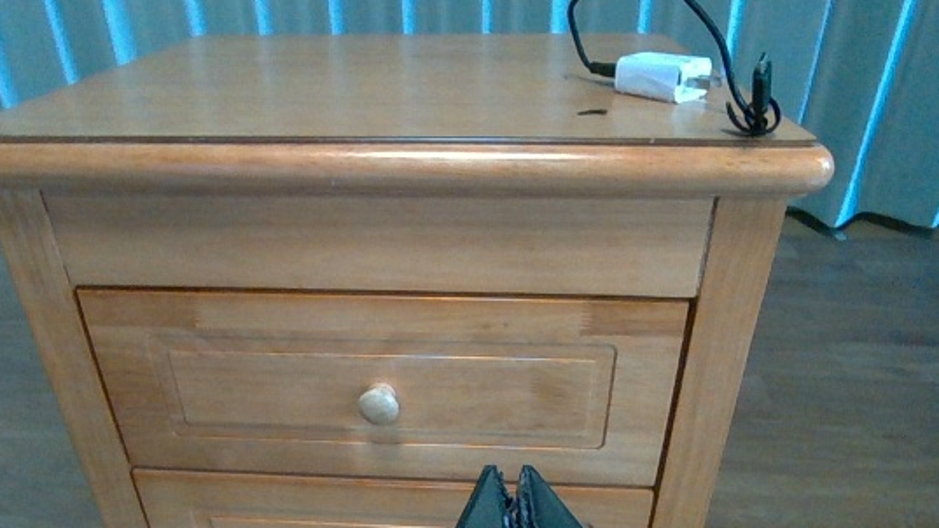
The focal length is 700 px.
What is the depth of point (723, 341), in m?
0.41
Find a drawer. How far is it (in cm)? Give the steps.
Pixel: (226, 380)
Endpoints: (103, 376), (672, 394)
Apparent size = sqrt((672 - 103)^2 + (394 - 376)^2) = 569 px
Real size: about 36.9 cm
Distance = focal length * real size / apparent size = 700 * 36.9 / 569 = 45.4 cm
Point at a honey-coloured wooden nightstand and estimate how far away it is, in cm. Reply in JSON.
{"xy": [331, 275], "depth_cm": 40.7}
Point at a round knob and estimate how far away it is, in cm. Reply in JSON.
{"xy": [376, 401], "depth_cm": 43.0}
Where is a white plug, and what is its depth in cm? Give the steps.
Pixel: (668, 77)
Endpoints: (665, 100), (670, 54)
Apparent size = sqrt((670 - 665)^2 + (100 - 54)^2) = 46 px
Real size: about 2.9 cm
Distance = focal length * real size / apparent size = 700 * 2.9 / 46 = 44.1 cm
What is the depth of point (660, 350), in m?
0.42
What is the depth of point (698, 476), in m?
0.47
